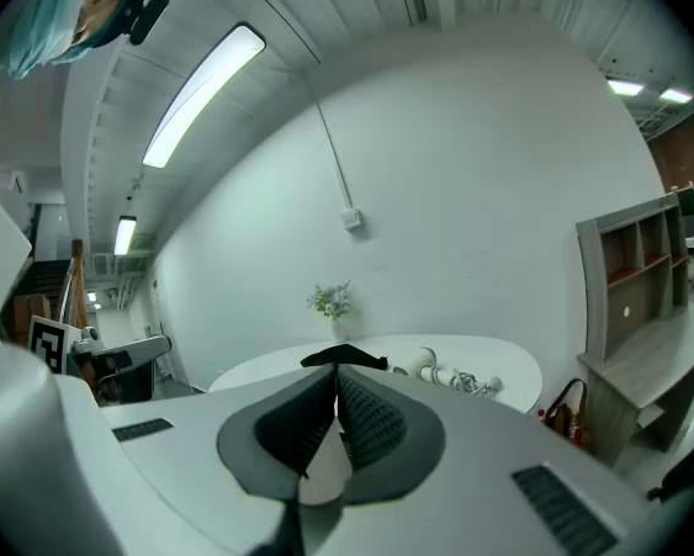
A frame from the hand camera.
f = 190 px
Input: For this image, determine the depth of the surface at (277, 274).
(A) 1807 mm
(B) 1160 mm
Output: (B)
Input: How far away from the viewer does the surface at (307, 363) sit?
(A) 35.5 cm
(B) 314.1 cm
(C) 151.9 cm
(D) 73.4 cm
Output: (D)
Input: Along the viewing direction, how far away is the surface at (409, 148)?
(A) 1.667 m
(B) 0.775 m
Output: (B)
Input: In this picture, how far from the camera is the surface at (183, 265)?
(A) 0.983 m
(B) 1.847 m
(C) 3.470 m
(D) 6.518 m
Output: (B)
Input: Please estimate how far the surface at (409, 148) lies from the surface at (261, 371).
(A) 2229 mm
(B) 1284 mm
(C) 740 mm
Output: (B)
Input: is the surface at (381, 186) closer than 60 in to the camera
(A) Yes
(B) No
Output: (A)
